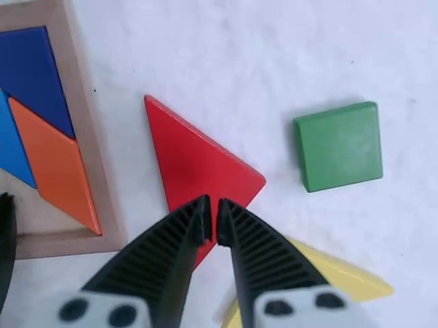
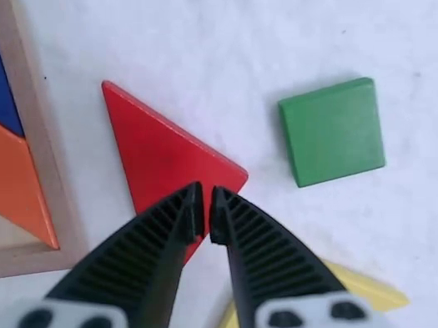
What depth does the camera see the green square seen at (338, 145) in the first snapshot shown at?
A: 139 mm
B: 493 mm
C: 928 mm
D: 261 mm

A: 139 mm

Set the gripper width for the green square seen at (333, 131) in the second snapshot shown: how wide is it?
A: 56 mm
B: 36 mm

B: 36 mm

